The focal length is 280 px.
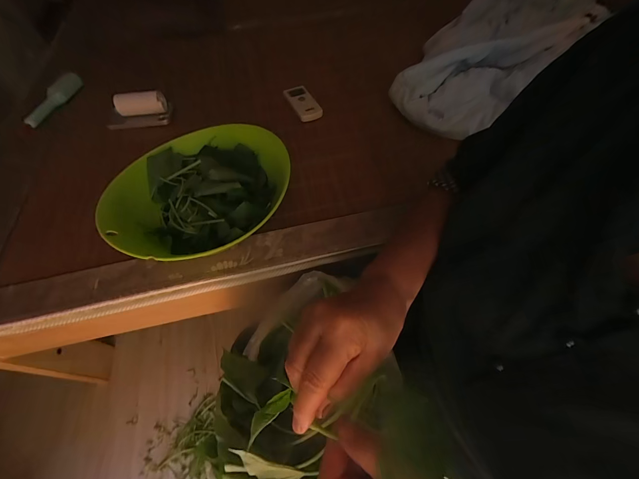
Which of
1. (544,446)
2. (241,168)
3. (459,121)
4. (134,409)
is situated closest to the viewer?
(544,446)

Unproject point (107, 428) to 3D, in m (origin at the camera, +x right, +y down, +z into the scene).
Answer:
(-0.584, 0.522, 0.775)

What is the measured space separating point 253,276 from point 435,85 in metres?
0.578

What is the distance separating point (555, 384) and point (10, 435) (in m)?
1.312

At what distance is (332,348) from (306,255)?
27.6 cm

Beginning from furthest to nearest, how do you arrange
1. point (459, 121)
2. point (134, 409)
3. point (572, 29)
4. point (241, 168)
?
point (134, 409)
point (572, 29)
point (459, 121)
point (241, 168)

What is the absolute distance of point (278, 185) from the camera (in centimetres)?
48.5

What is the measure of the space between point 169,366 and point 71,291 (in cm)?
50.8

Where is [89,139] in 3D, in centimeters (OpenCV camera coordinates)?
(-57.2, -24.8, 70.0)

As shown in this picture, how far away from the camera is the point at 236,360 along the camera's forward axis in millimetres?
378

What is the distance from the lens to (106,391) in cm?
82.6

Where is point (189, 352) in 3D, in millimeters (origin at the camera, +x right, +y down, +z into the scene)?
(-390, 339, 846)

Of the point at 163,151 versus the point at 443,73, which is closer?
the point at 163,151

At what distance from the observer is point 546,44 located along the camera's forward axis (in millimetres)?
672

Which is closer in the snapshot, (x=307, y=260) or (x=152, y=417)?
(x=307, y=260)

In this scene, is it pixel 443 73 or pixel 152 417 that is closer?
pixel 443 73

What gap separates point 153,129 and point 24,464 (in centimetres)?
101.9

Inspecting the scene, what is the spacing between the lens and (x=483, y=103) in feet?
1.937

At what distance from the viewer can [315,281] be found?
0.467 m

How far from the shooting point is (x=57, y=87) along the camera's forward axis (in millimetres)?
740

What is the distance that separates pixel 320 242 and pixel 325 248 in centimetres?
1.5

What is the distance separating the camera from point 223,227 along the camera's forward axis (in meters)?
0.421

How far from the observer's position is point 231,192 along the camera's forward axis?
0.444 metres
